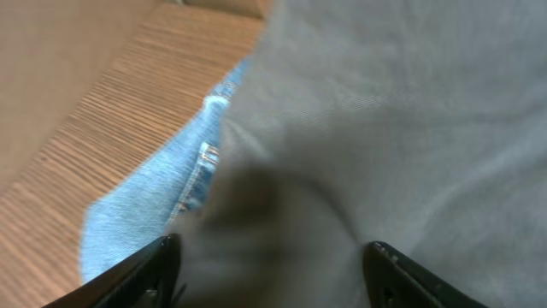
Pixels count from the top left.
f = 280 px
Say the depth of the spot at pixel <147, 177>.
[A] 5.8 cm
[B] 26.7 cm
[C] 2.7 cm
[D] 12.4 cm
D
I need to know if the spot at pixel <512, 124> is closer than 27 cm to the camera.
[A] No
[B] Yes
B
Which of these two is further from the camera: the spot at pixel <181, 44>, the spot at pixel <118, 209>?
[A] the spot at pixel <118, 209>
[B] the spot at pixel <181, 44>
B
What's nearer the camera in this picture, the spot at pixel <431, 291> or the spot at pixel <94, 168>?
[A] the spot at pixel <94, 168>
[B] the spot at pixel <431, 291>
B
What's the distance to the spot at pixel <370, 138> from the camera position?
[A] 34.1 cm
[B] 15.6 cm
B
